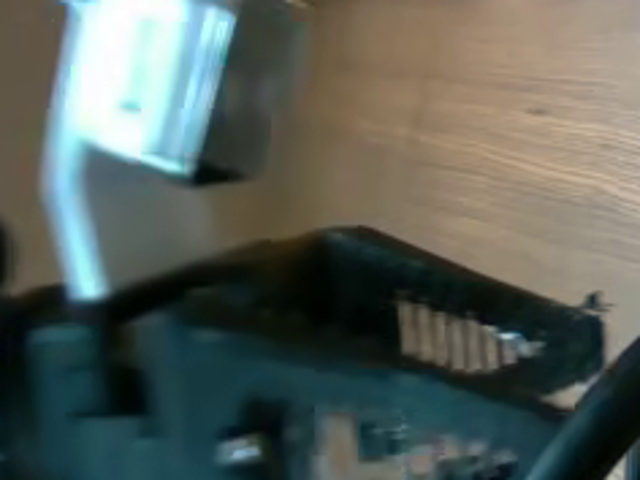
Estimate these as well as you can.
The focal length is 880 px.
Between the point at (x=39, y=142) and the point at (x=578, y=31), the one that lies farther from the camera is the point at (x=39, y=142).
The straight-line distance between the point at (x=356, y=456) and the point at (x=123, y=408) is 4.5 centimeters.
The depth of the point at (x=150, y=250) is 19.3 centimeters.
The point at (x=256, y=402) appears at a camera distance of 15.5 centimeters.
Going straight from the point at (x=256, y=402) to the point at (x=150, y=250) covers 5.2 centimeters.
